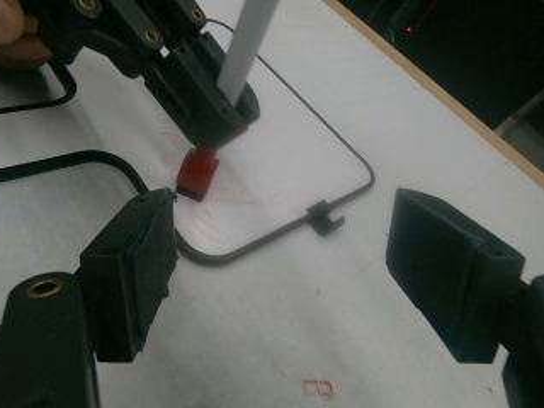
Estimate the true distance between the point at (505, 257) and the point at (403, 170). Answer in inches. 9.5 inches
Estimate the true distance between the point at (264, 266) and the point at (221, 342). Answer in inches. 1.8 inches
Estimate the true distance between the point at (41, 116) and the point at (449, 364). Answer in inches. 9.6 inches
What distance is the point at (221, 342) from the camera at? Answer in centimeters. 15.2 centimeters
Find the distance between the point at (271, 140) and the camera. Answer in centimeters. 24.6 centimeters
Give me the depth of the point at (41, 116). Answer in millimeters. 182 millimeters
